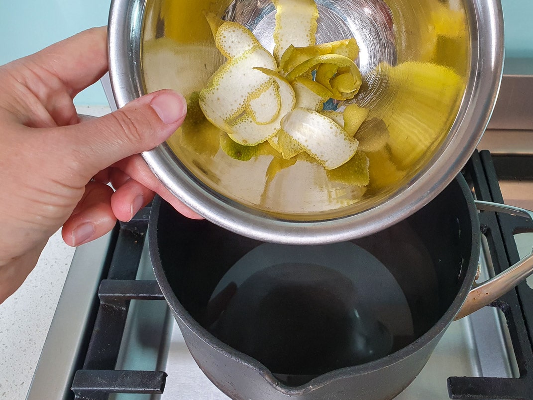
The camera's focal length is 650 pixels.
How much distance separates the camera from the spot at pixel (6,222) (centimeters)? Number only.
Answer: 28.7
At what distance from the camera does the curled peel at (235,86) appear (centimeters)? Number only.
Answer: 31.4
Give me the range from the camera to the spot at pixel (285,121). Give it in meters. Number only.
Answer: 0.328
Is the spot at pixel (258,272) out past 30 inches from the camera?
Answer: nope
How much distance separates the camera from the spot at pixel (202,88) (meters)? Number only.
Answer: 0.324
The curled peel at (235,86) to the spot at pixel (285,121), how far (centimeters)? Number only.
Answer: 3.2
